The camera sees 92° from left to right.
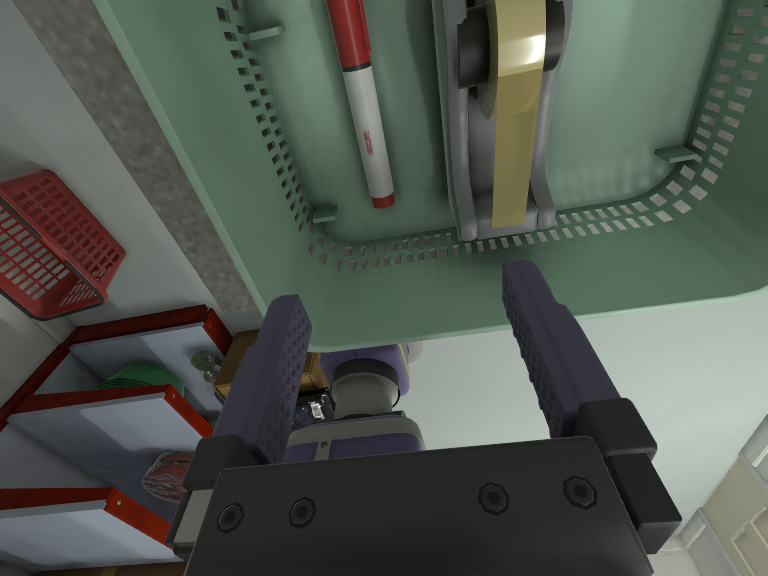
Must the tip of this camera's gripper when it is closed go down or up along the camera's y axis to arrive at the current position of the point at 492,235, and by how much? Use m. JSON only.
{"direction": "up", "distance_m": 0.036}

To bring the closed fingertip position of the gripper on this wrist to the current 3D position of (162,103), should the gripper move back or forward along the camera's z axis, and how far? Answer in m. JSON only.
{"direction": "forward", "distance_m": 0.021}

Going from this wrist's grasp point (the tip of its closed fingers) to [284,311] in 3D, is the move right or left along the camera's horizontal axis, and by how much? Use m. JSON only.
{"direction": "left", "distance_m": 0.039}

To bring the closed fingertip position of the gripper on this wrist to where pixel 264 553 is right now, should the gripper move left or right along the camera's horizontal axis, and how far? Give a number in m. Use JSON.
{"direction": "left", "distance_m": 0.025}

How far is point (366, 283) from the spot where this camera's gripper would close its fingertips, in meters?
0.141

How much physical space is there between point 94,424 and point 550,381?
162.8cm

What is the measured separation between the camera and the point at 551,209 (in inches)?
8.65

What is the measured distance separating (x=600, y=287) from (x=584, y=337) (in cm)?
16.5

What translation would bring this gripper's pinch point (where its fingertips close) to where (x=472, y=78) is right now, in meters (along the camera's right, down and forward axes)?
(0.037, -0.104, 0.050)

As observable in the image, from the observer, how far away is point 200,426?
1310 mm

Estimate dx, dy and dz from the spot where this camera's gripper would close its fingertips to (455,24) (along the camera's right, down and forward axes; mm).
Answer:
(26, -122, 38)

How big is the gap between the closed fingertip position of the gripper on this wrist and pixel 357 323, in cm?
12.2

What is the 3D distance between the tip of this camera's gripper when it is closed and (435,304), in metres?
0.120

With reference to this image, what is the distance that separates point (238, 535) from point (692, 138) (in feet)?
1.051

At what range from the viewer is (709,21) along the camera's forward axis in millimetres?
207

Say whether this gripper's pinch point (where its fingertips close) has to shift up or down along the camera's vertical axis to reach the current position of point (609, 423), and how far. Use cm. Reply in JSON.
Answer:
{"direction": "down", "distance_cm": 2.3}

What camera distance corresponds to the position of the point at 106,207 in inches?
48.82

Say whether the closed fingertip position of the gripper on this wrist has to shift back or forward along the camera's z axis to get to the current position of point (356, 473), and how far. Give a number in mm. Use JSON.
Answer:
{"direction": "back", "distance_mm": 64}

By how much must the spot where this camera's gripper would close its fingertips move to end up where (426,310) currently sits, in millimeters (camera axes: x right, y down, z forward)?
(22, 12, 115)

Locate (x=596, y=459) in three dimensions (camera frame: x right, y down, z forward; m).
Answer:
(0.034, 0.028, 0.060)
